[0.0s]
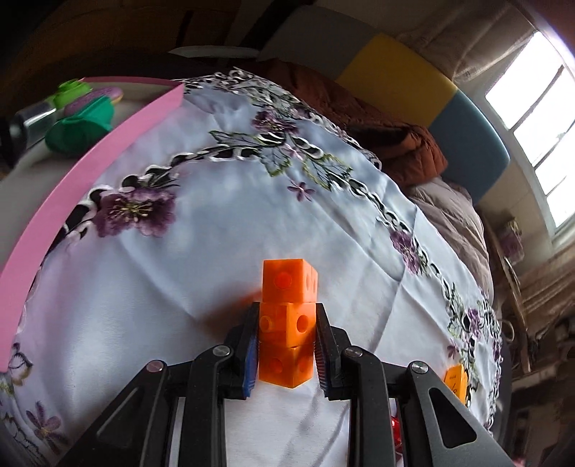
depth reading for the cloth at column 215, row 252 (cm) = 13.5
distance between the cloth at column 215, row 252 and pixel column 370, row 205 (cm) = 19.6
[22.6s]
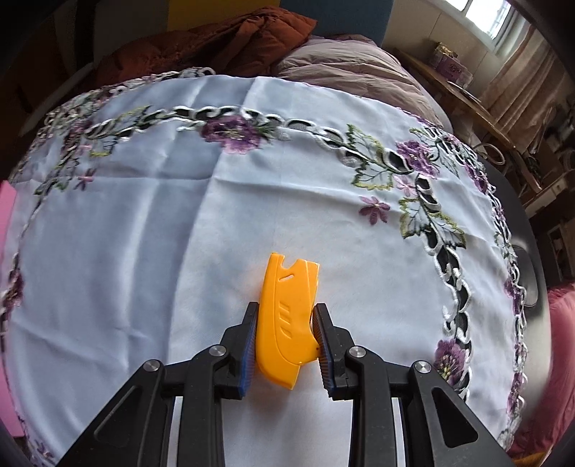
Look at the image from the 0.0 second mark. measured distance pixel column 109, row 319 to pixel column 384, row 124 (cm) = 68.2
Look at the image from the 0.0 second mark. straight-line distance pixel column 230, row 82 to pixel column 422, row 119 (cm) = 70.7
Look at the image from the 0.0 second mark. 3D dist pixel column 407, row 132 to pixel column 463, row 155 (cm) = 37.6
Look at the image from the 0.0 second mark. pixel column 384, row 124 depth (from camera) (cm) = 50.3
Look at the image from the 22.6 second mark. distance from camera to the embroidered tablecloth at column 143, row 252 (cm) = 12.7
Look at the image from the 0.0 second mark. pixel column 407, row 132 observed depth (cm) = 47.3
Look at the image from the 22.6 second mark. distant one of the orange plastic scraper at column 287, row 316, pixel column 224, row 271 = pixel column 224, row 271
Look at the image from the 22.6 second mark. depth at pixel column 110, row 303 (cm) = 10.9
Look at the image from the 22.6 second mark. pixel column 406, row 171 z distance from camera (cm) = 20.1
